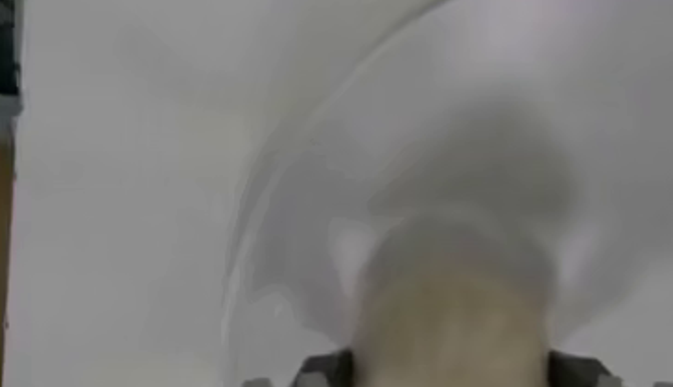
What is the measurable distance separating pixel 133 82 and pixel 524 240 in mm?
168

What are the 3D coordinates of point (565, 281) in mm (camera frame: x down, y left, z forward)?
(35, -91, 228)

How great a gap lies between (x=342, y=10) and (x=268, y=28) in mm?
30

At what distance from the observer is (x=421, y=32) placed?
216mm

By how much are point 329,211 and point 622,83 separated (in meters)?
0.121

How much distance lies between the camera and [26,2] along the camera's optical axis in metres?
0.265

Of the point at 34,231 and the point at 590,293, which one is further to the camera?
the point at 34,231

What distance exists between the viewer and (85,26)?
26.1cm

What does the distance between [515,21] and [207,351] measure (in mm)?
176

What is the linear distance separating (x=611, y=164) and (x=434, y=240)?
0.075 metres

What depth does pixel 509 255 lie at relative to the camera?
0.230 m

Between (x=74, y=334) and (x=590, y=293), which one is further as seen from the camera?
(x=74, y=334)

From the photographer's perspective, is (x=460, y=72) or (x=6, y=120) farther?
(x=6, y=120)

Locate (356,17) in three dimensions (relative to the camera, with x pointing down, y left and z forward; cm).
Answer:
(-7.0, -0.9, 24.5)

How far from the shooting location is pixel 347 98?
22.0cm

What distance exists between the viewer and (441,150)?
8.91 inches

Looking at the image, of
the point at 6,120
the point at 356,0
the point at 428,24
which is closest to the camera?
the point at 428,24

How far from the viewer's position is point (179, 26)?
25.5 centimetres

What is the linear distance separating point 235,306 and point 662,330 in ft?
0.550

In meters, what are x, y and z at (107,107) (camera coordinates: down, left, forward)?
(-0.034, 0.090, 0.259)

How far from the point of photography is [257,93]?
25.0 cm

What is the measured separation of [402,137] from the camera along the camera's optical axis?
0.737ft

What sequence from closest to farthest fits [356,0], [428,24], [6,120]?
1. [428,24]
2. [356,0]
3. [6,120]
